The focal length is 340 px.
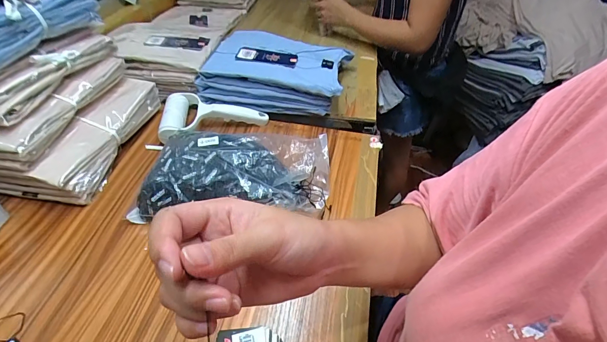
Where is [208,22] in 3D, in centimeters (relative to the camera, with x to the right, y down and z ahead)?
(-26.1, -40.7, 92.8)

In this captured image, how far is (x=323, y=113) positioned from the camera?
0.66 meters

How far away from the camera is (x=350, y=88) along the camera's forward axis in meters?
0.75

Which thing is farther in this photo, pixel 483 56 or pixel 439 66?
pixel 483 56

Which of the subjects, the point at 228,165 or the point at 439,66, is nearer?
the point at 228,165

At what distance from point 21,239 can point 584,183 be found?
61.7 centimetres

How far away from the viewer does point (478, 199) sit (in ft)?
0.94

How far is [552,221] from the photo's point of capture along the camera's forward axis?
7.87 inches

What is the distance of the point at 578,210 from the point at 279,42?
64.0 centimetres

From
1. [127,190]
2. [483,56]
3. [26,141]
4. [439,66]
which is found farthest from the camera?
[483,56]

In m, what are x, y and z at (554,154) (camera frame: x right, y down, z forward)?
(0.161, -0.011, 0.218)

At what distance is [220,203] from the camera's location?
8.10 inches

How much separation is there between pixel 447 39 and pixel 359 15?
0.24 metres

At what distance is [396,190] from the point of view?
1400 mm

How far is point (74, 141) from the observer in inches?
19.97

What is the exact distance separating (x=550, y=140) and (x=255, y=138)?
1.268 feet

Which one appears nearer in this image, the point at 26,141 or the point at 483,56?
the point at 26,141

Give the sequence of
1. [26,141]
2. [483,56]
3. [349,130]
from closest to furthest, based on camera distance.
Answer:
[26,141]
[349,130]
[483,56]

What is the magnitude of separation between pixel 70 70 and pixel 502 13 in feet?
5.27

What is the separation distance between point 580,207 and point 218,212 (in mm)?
206

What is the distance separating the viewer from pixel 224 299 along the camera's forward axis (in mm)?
168

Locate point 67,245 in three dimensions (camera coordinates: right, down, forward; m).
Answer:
(-0.323, 0.102, 0.462)

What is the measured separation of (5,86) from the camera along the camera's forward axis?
1.465 ft
